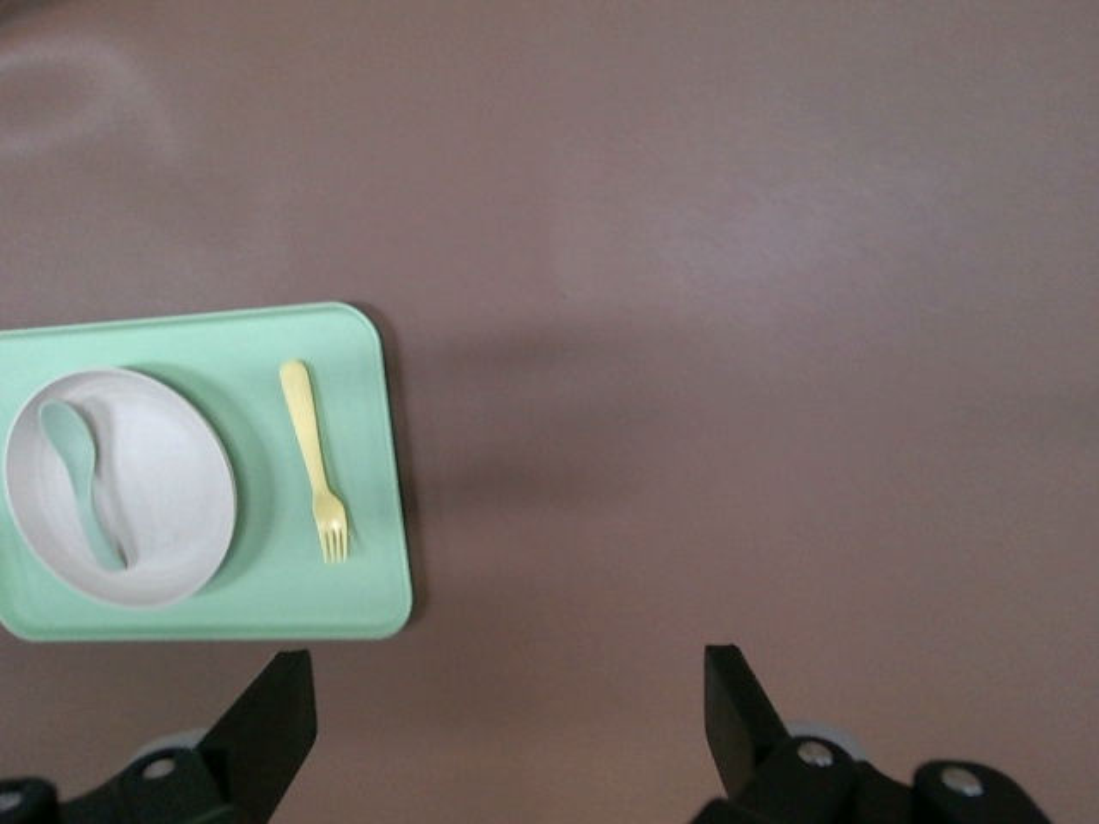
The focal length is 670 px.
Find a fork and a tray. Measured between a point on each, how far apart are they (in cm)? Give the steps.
Fork: pixel (315, 457), depth ≈ 51.4 cm
Tray: pixel (370, 567), depth ≈ 52.8 cm
Offset across the image ≈ 9.7 cm
Depth offset = 52.8 − 51.4 = 1.4 cm
Distance = √(offset across the image² + depth offset²) = √(9.7² + 1.4²) = 9.8 cm
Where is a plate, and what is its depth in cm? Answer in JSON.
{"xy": [163, 498], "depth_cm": 53.9}
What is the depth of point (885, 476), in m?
0.47
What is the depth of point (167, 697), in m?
0.58
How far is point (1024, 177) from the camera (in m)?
0.42
